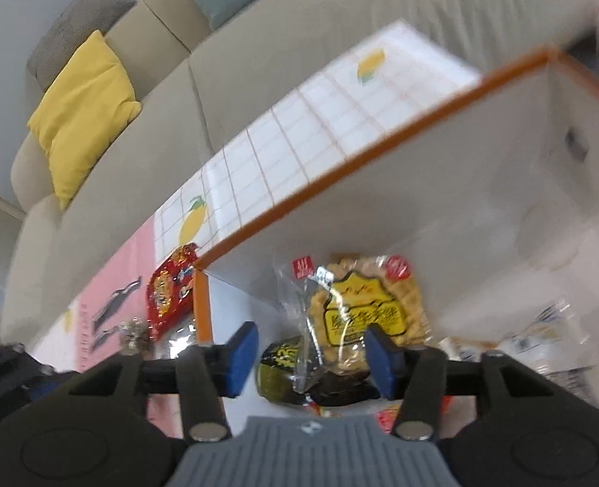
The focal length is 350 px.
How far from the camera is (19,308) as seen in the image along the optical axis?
0.82 m

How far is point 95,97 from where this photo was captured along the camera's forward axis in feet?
2.77

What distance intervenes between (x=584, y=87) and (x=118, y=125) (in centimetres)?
100.0

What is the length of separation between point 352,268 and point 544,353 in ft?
0.50

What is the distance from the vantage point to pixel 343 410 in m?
0.22

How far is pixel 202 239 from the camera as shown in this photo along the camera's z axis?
1.470 ft

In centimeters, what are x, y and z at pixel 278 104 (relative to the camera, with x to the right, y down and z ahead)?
(-3.2, -20.5, 49.3)

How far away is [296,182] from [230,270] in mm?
175

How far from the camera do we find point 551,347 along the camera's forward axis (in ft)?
0.61

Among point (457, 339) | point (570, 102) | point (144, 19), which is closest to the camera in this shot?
point (570, 102)

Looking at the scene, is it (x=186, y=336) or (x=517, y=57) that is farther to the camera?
(x=517, y=57)

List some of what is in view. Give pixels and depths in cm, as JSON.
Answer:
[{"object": "red snack bag", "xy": [172, 292], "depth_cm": 37.8}, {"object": "dark green-black packet", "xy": [290, 362], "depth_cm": 23.7}, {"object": "yellow cushion", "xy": [83, 109], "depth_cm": 85.5}, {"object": "yellow cracker pack", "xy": [365, 306], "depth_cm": 22.8}]

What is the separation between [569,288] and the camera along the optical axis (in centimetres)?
19.3

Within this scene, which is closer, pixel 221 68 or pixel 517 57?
pixel 517 57

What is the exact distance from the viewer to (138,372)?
75 millimetres

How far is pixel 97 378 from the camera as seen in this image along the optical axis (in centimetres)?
7.0

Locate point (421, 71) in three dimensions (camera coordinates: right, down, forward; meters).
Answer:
(0.143, -0.205, 0.364)

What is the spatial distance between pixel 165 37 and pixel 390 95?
91.3cm
